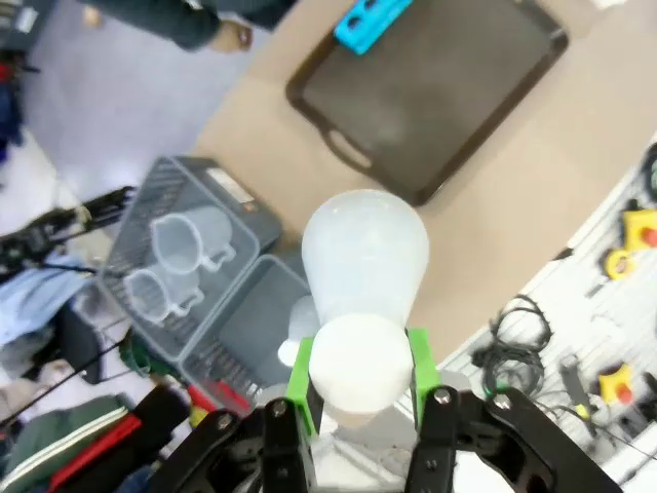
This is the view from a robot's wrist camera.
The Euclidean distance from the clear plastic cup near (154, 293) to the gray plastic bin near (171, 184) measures 209mm.
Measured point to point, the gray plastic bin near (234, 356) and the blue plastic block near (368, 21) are 655mm apart.
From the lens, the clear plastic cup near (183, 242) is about 642mm away.
